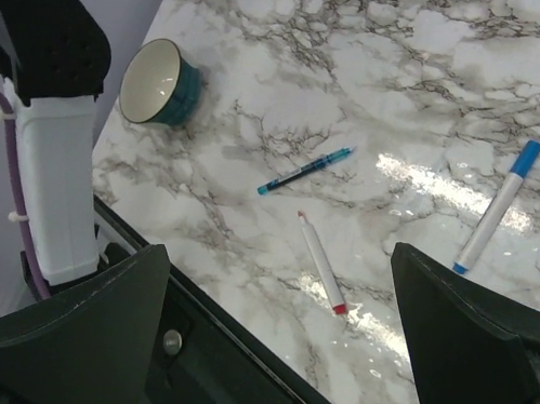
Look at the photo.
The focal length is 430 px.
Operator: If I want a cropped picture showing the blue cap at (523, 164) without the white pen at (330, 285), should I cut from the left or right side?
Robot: left
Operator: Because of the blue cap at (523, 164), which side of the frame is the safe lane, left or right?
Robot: left
